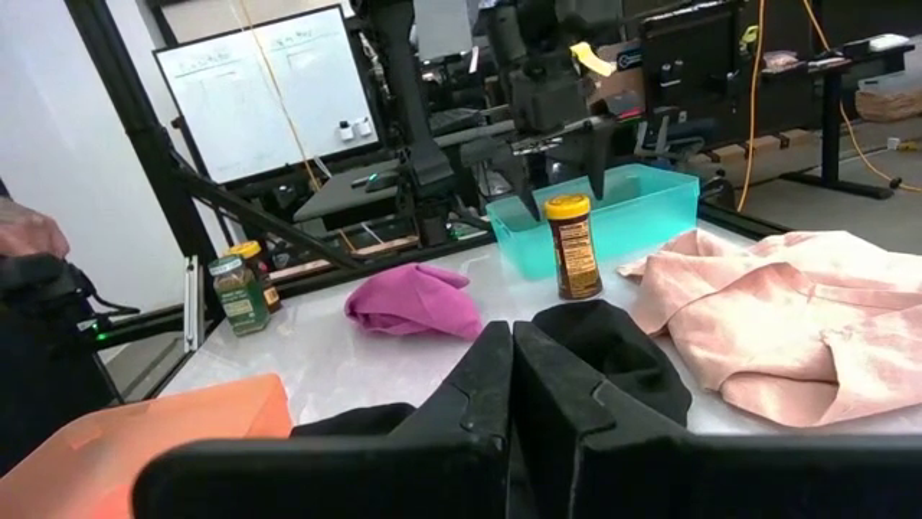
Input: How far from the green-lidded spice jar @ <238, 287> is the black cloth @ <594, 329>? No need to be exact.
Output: About 506 mm
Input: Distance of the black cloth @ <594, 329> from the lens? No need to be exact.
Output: About 338 mm
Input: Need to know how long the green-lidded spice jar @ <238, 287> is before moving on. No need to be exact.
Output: About 109 mm
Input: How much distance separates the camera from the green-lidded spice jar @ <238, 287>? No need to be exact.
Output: About 639 mm
